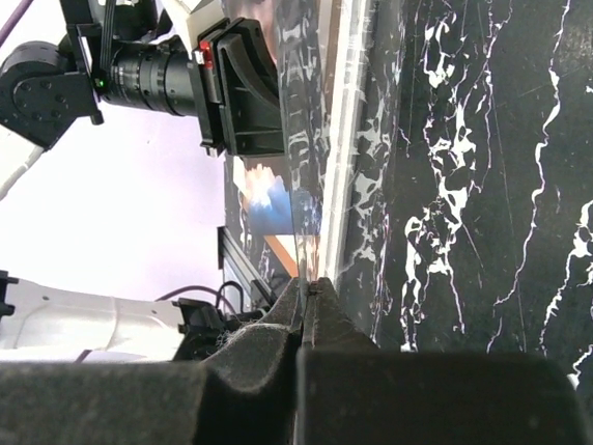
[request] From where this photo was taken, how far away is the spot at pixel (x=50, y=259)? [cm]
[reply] About 82.0 centimetres
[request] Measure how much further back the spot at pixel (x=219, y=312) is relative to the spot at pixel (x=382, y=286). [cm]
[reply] About 26.6 centimetres
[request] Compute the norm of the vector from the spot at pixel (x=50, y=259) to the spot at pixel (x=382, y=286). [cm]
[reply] About 67.0 centimetres
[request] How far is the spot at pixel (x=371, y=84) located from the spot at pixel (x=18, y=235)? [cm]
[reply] About 69.0 centimetres
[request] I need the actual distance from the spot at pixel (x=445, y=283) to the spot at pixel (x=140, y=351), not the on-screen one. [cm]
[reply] About 41.0 centimetres
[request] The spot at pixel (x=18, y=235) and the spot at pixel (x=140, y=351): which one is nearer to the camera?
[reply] The spot at pixel (x=140, y=351)
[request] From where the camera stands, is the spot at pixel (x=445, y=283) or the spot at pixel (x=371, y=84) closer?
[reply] The spot at pixel (x=445, y=283)
